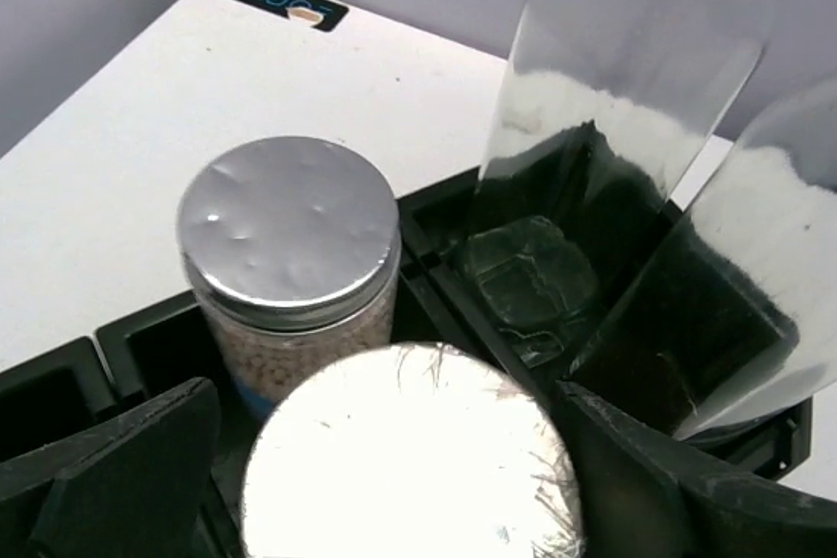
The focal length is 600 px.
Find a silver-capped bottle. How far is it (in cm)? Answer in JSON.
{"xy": [412, 519], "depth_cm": 10.2}
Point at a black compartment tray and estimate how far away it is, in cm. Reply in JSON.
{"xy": [5, 389], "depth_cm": 19.9}
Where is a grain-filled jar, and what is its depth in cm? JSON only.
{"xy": [289, 260], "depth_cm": 14.8}
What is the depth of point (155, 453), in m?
0.114
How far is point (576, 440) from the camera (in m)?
0.126
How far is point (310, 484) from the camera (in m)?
0.105
